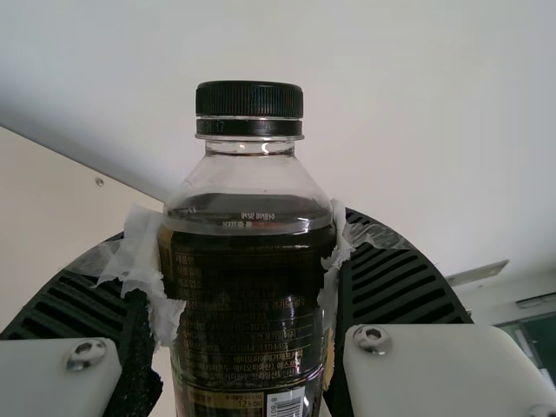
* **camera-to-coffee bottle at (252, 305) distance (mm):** 93
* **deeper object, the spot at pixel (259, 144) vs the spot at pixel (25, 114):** spot at pixel (25, 114)
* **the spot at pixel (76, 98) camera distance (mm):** 467
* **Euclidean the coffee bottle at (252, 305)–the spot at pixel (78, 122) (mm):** 523
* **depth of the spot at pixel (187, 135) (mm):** 550
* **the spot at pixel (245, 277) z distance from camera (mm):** 91
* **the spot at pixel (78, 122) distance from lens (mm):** 501
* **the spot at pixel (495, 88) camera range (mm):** 531
